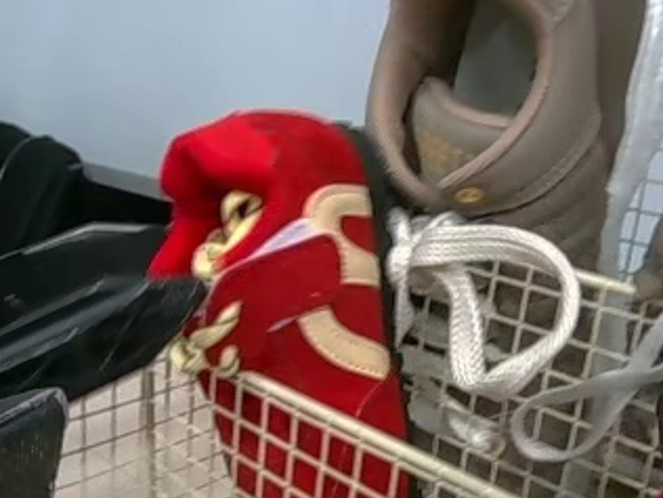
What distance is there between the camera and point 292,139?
256 millimetres

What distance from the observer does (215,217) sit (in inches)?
10.49

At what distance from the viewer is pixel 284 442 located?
0.805ft

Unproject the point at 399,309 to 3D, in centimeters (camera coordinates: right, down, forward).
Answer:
(2.1, 1.9, 25.6)

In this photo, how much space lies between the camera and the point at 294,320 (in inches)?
9.56

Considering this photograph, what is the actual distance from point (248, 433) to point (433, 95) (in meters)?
0.125

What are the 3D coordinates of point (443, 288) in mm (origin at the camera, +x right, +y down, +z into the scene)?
(34, 13, 254)

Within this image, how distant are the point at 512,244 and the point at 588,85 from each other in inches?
2.02

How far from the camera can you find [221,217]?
26.2 centimetres

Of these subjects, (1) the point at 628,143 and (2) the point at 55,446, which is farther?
(1) the point at 628,143

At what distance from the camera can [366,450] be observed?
23.5cm

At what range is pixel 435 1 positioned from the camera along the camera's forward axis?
0.275m

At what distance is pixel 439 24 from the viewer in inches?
11.08

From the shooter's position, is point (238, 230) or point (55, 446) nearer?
point (55, 446)

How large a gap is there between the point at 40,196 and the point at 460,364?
791mm

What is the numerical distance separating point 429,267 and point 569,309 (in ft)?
0.160

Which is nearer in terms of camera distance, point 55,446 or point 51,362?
point 55,446

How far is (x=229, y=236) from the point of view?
0.253 m

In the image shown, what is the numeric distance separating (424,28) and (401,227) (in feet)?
0.230

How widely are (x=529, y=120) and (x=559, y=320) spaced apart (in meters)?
0.061

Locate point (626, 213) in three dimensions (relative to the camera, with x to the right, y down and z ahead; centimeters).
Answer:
(9.7, -1.1, 27.7)
